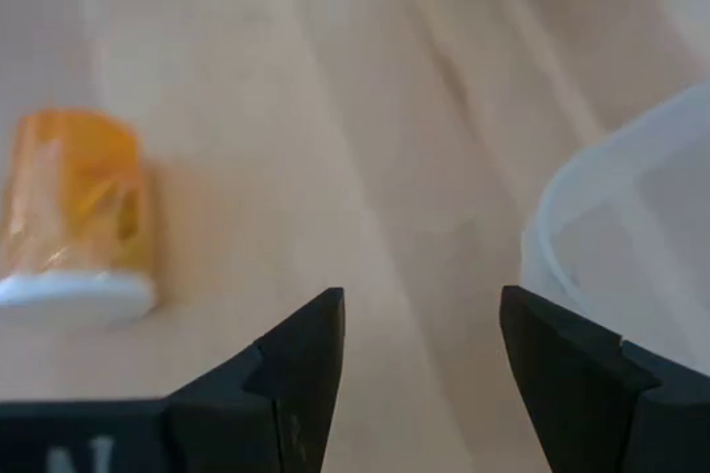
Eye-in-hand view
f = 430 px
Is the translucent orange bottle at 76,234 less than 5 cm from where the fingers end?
nope
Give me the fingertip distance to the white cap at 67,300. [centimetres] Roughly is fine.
12
